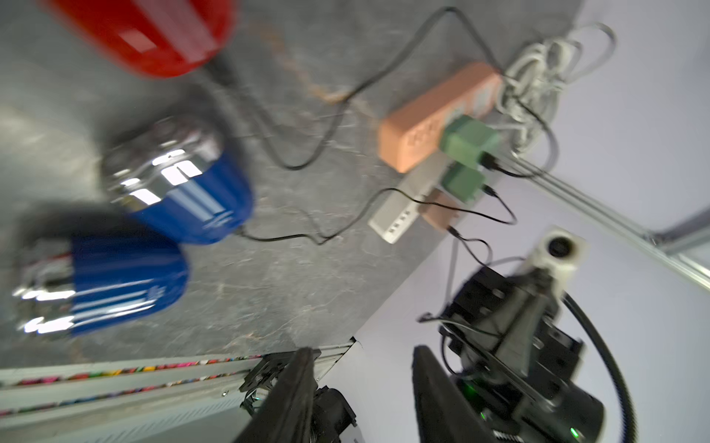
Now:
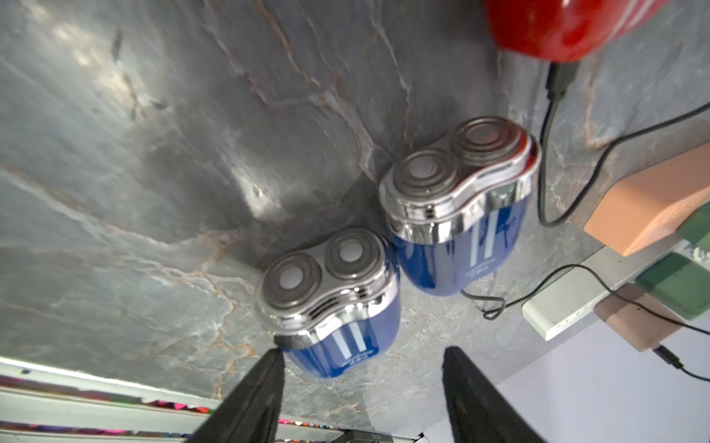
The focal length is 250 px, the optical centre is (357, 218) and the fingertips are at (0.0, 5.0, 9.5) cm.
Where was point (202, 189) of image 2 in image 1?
out of view
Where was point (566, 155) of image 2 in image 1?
[312, 111]
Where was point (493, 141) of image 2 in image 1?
[175, 129]
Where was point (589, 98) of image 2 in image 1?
[295, 70]
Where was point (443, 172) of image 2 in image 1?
[134, 157]
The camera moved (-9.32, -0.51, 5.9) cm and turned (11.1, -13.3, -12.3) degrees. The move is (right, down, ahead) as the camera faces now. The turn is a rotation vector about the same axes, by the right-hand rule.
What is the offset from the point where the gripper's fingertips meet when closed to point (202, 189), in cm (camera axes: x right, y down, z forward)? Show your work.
Same point in image 1: out of view, so can't triangulate
Estimated depth ≈ 7.8 cm
Right of the camera = (x - centre x) × depth / focal length = (202 - 357) × 7.8 / 250 = -4.8 cm
Down from the camera = (y - centre y) × depth / focal length = (189 - 218) × 7.8 / 250 = -0.9 cm
Offset = (right, down, depth) - fingertips = (-4.8, -0.9, 7.8) - (0.0, 5.0, 9.5) = (-4.8, -5.9, -1.7) cm
Would the fingertips close on that exact spot? no
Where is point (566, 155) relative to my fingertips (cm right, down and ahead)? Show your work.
Same point in image 1: (312, 111)
Lens distortion: small
With the camera's turn undone = (312, 111) rotated by (-11.1, 13.3, 12.3) degrees = (388, 164)
Shift in x = 388 - 566 = -178 px
Pixels from centre = 388 - 357 = 31 px
Depth = (focal length × move right - pixels from centre × move ahead) / shift = (250 × (-9.32) - 31 × 5.9) / (-178) = (-2330 - 182.9) / (-178) = -2512.9 / (-178) = 14.1 cm
Right of the camera ≈ 11.8 cm
Down from the camera ≈ -3.3 cm
Offset = (right, down, depth) - fingertips = (11.8, -3.3, 14.1) - (0.0, 5.0, 9.5) = (11.8, -8.3, 4.6) cm
Would the fingertips close on that exact spot? no
